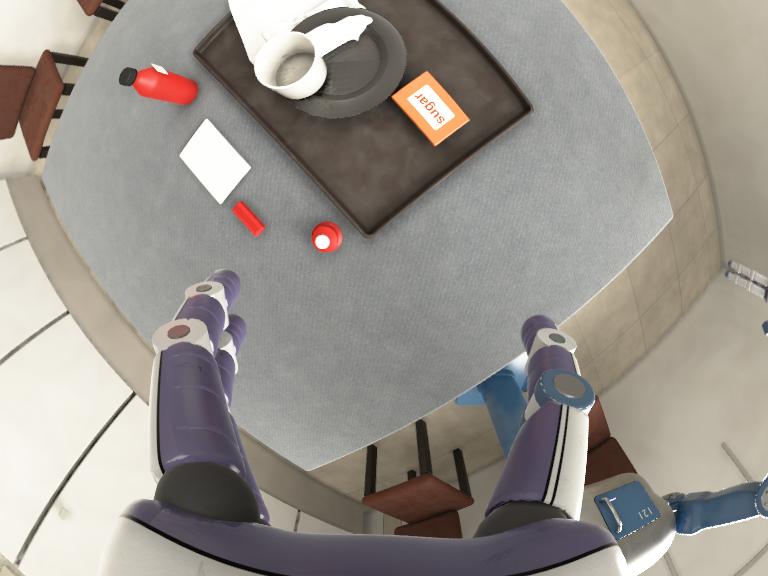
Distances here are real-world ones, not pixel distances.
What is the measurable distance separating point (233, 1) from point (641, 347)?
101.62 inches

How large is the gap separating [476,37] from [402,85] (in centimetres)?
15.2

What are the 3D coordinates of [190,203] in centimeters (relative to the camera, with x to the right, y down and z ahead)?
(-36.6, -16.0, 44.8)

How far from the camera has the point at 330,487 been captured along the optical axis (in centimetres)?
199.6

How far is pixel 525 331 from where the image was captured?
0.12 metres

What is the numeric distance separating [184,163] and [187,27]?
0.30 meters

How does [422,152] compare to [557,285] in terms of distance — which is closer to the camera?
[422,152]

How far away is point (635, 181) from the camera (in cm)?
41.1

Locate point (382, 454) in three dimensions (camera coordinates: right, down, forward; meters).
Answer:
(-0.010, 1.151, 1.780)

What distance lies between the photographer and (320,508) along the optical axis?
1.75 metres

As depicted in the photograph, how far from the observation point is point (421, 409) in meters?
0.62

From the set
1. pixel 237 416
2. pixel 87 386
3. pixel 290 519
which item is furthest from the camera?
pixel 290 519

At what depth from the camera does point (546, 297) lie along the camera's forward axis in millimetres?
512

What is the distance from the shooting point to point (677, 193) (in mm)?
1048

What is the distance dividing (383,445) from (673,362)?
213.2 cm

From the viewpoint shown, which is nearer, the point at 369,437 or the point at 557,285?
the point at 557,285

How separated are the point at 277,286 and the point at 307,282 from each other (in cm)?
6.0

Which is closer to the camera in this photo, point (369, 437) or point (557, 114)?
point (557, 114)

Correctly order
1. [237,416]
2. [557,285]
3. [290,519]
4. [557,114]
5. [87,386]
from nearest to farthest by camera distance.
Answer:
[557,114] → [557,285] → [237,416] → [87,386] → [290,519]

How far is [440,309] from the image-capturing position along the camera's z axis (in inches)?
20.60

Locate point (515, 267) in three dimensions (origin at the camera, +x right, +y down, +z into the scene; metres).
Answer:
(0.239, -0.037, 0.490)

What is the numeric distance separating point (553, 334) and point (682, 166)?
211.0cm

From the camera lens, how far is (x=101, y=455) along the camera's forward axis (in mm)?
788
